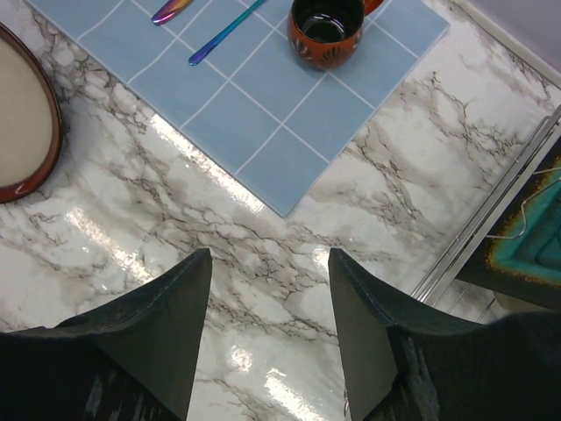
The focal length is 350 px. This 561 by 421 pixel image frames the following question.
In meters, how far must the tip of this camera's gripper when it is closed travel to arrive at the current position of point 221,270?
0.25

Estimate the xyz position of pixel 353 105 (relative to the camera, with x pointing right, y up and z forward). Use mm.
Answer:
(82, 123, 398)

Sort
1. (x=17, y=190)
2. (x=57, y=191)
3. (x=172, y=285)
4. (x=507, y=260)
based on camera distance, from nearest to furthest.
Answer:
(x=172, y=285), (x=507, y=260), (x=17, y=190), (x=57, y=191)

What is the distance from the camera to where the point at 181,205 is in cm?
38.9

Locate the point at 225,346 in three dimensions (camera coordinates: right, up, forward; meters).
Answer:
(-0.063, -0.147, 0.376)

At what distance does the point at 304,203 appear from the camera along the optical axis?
388mm

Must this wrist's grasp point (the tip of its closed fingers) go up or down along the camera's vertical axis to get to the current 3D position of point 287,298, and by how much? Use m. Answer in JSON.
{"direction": "down", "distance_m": 0.075}

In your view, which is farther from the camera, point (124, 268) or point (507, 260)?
point (124, 268)

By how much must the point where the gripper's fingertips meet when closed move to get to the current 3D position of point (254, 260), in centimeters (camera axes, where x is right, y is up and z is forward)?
(-2.5, -3.3, 23.5)

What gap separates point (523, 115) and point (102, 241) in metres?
0.51

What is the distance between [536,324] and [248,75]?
410 mm

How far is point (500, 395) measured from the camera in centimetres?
3.7

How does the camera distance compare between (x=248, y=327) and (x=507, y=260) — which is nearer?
(x=507, y=260)

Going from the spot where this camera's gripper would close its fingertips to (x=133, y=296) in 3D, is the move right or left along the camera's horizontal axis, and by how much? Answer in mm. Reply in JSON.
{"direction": "left", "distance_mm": 35}

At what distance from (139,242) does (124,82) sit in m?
0.19

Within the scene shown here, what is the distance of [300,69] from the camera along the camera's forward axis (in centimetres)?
40.1

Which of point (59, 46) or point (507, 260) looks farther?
point (59, 46)

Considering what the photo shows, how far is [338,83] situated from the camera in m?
0.40

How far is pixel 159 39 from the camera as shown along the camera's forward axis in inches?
15.93

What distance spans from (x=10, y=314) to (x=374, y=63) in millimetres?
504

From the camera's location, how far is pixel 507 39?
40.6cm

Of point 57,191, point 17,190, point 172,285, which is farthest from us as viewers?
point 57,191

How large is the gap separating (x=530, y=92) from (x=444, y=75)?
10.3 cm

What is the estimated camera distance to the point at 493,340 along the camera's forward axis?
38mm

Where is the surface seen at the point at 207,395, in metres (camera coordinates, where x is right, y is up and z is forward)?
(-0.082, -0.199, 0.371)

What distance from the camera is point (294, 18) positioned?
0.34m

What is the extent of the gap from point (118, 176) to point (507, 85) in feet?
1.53
